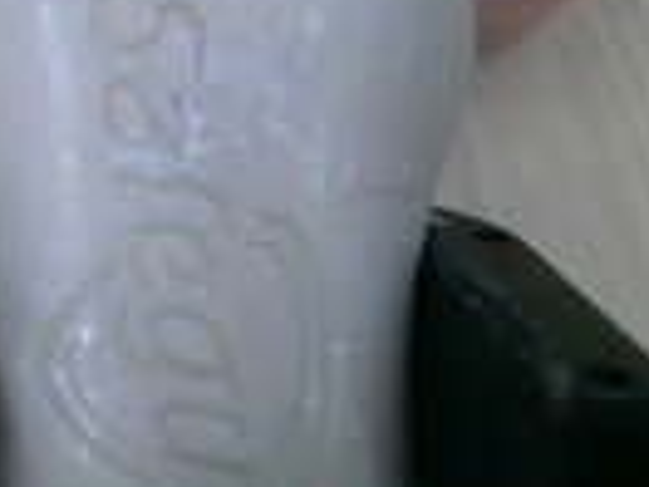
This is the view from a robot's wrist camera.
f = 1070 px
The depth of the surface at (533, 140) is 197 millimetres.
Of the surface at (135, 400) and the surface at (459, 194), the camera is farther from the surface at (459, 194).
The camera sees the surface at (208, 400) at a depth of 75 millimetres.
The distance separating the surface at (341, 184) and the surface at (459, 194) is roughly 112 millimetres.
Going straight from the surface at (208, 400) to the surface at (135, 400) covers 5 millimetres.
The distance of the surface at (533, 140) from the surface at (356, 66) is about 119 millimetres.
